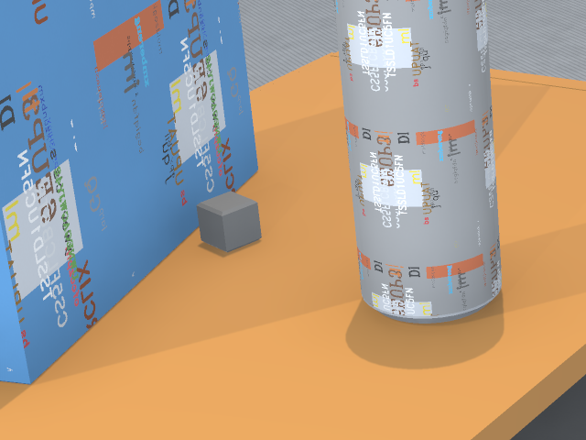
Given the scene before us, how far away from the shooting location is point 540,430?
752 millimetres

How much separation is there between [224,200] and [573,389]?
21.3cm

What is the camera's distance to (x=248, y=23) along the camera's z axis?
453.4 centimetres

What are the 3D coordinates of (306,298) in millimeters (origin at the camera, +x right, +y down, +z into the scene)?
(5, 30, 628)

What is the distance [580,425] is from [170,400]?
10.20 inches

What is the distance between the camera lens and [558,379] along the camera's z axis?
560 millimetres

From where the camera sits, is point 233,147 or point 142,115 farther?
point 233,147

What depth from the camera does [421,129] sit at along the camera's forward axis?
0.564 meters

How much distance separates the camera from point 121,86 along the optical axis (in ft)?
2.076

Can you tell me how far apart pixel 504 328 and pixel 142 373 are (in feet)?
0.431

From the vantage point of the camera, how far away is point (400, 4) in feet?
1.796

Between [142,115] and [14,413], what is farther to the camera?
[142,115]

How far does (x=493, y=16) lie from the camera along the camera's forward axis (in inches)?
171.21

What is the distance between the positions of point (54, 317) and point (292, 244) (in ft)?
0.398

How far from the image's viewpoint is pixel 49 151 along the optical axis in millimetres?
587

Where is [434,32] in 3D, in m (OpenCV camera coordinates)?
(0.048, -0.063, 0.552)

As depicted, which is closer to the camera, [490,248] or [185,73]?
[490,248]

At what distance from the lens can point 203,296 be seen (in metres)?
0.639

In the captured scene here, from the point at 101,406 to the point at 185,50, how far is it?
180mm

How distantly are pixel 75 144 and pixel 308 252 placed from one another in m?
0.116

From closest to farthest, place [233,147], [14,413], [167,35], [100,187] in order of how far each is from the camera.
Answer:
1. [14,413]
2. [100,187]
3. [167,35]
4. [233,147]

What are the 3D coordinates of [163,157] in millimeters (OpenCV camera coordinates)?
(-53, -26, 669)

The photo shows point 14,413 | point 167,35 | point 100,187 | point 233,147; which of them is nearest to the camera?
point 14,413
